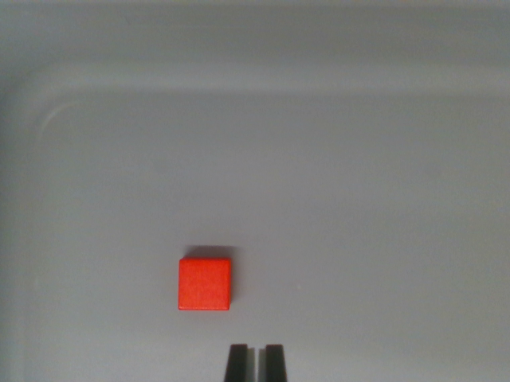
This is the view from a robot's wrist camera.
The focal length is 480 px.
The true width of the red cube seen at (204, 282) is 4.3 cm.
